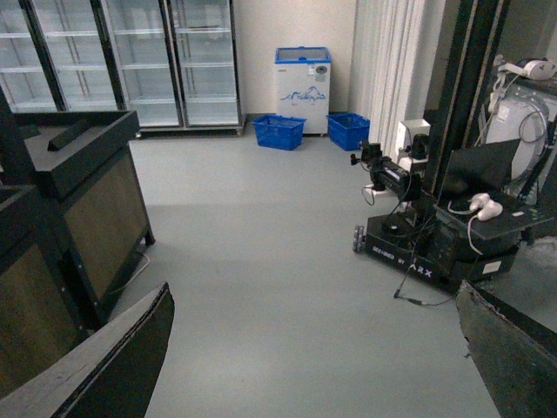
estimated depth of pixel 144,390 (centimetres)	8.5
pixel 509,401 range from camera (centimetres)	8.0
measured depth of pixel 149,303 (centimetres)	8.7
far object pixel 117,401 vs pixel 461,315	pixel 461,315
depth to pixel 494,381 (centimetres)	8.4
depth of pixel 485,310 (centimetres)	8.6
